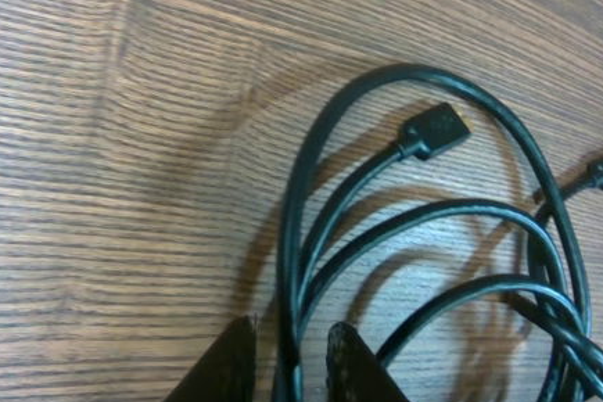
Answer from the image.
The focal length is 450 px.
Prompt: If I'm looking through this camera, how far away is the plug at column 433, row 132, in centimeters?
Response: Roughly 15.1 centimeters from the viewpoint.

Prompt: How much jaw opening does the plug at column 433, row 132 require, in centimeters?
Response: roughly 1.4 centimeters

